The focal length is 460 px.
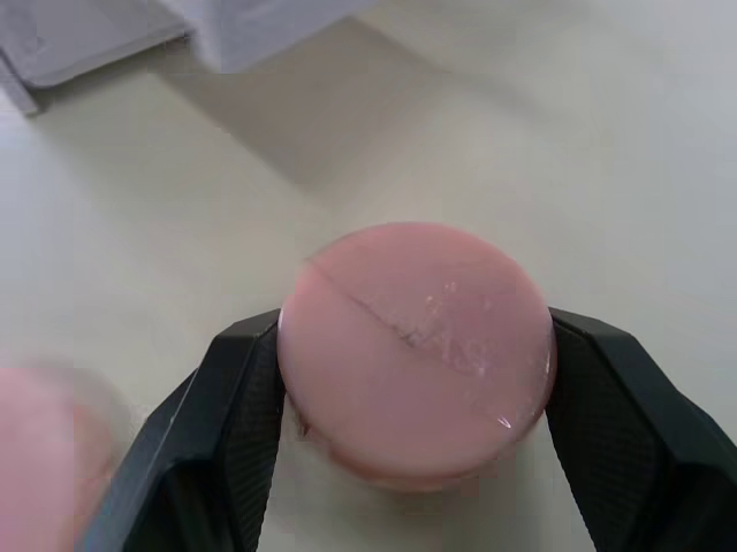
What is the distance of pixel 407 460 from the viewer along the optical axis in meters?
0.07

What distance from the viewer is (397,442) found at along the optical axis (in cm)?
7.5

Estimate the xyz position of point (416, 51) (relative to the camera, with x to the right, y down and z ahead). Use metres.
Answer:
(0.017, -0.085, 0.173)

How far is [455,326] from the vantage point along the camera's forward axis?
8.5 centimetres

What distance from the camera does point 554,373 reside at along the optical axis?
3.30 inches

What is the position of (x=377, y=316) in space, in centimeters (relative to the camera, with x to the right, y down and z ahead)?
(0.1, 0.8, 8.6)

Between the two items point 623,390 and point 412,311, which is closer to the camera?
point 623,390

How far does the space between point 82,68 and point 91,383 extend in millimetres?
104

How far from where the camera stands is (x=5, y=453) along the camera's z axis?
0.09 metres

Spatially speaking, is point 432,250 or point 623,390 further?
point 432,250

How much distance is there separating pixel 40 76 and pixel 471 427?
0.16 metres

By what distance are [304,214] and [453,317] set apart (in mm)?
59

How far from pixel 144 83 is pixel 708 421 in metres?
0.18

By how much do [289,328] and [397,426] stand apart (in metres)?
0.03

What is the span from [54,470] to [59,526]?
1.0 cm

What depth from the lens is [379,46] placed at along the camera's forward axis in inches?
6.79

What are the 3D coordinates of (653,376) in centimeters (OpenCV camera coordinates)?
(4.2, 1.5, 6.7)

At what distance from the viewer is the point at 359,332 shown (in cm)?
8.4

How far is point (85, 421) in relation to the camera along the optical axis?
0.299 ft

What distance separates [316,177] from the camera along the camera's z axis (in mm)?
136

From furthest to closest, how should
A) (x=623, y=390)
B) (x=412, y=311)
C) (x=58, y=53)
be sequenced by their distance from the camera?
(x=58, y=53) → (x=412, y=311) → (x=623, y=390)

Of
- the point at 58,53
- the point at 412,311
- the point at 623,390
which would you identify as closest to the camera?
the point at 623,390

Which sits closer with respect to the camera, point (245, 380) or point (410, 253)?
point (245, 380)
